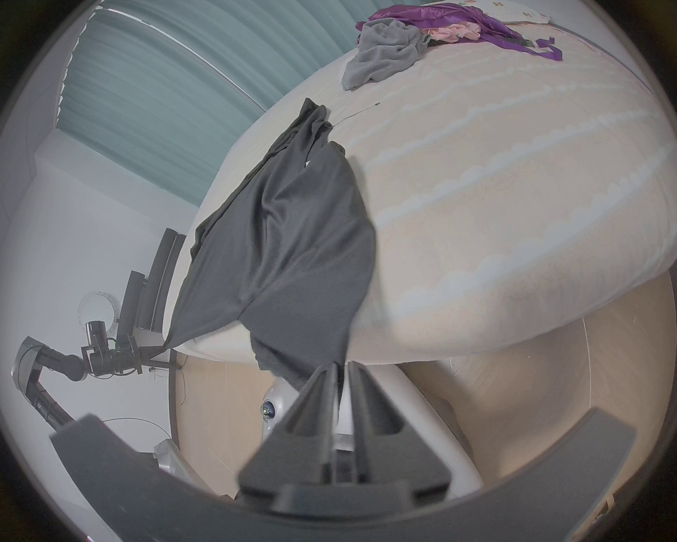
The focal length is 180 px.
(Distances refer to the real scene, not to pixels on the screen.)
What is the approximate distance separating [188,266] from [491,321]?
761mm

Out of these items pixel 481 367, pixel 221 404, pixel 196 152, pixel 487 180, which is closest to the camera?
pixel 487 180

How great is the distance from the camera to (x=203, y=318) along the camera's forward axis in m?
0.28

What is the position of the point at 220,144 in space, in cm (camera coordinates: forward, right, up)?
(142.0, -119.1, 127.8)

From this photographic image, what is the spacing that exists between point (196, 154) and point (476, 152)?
2.40m

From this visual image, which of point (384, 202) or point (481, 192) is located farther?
point (384, 202)

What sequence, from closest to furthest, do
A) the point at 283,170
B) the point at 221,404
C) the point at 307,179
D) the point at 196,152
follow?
the point at 307,179
the point at 283,170
the point at 221,404
the point at 196,152

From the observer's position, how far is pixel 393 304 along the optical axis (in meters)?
0.13

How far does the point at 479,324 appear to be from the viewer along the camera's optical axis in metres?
0.10

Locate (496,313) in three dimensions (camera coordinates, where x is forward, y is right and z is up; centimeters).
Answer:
(9.3, 10.3, -2.8)

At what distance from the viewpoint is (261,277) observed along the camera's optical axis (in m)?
0.21

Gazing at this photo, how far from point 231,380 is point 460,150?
1.31 m

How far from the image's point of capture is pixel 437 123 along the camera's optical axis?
15.6cm

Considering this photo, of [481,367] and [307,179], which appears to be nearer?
[307,179]

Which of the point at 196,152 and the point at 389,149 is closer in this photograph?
the point at 389,149

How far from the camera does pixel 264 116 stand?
0.82 meters

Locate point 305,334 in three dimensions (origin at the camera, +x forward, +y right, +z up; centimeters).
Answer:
(14.8, -2.7, -5.4)

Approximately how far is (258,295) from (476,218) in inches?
8.70

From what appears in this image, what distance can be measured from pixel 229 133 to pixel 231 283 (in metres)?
1.93

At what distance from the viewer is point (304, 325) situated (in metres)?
0.15

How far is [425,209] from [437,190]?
22mm

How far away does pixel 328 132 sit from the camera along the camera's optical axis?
274 mm

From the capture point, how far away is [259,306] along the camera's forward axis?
18.7cm
